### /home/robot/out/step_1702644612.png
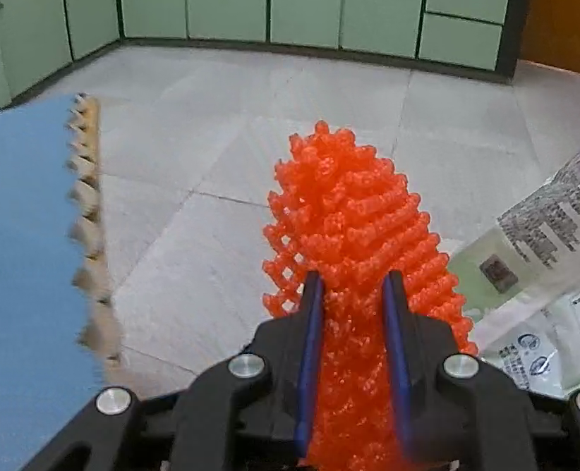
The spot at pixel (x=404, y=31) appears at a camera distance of 172.1cm.
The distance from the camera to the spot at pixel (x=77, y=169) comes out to 27.5cm.
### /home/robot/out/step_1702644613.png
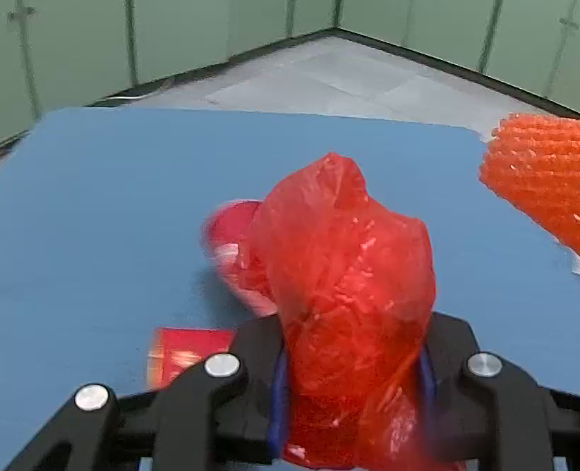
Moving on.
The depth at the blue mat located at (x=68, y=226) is 33.2cm.
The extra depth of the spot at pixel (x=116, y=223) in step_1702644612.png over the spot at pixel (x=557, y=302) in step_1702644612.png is 86.4cm.
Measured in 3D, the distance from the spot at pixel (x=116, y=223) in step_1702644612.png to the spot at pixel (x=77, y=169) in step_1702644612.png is 81.2cm.
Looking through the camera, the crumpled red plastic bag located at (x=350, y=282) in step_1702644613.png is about 8.7cm away.
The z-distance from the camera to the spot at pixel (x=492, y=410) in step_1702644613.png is 6.6cm.
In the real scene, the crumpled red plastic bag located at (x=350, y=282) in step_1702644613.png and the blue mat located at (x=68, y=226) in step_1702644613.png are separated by 31.6cm, point to point.
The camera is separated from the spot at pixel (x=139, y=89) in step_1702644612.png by 169.0cm.
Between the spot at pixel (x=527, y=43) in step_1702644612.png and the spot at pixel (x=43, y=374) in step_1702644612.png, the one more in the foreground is the spot at pixel (x=43, y=374) in step_1702644612.png.
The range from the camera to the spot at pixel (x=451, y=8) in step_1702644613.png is 184.6cm.
